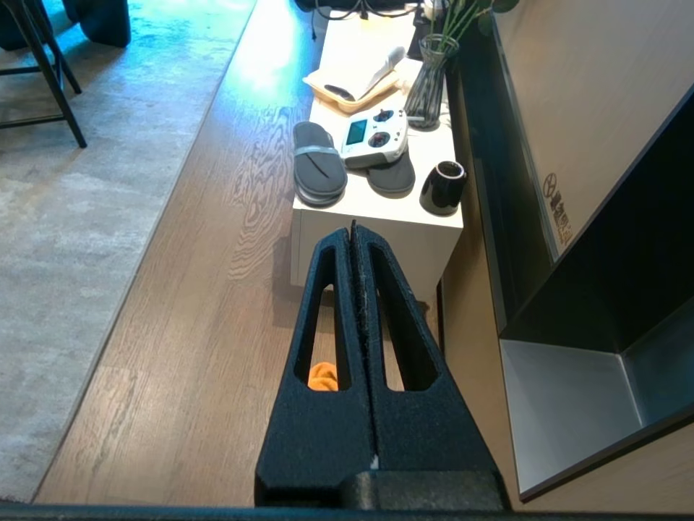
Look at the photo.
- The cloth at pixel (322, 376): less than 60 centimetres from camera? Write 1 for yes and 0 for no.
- 0
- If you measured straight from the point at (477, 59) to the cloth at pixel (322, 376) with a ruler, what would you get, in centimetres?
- It comes to 94.5 centimetres.
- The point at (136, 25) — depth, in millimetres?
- Depth: 2233 millimetres.
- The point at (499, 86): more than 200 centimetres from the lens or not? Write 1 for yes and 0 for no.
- 0
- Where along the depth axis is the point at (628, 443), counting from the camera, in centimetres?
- Approximately 58.9 centimetres.
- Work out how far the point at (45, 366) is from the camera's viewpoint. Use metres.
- About 1.120 metres.
